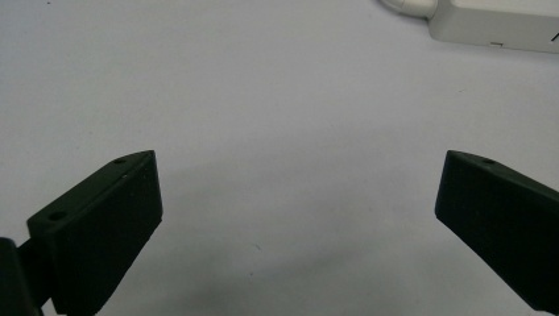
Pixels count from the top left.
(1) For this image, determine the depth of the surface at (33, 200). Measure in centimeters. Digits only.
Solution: 12.3
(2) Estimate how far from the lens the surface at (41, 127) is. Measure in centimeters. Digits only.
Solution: 14.1
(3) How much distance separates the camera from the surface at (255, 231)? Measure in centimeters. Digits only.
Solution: 12.1
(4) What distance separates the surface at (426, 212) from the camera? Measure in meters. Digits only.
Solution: 0.129
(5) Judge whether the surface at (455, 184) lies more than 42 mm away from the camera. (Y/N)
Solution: Y
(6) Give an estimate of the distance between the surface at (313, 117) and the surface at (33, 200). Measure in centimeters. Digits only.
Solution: 13.4
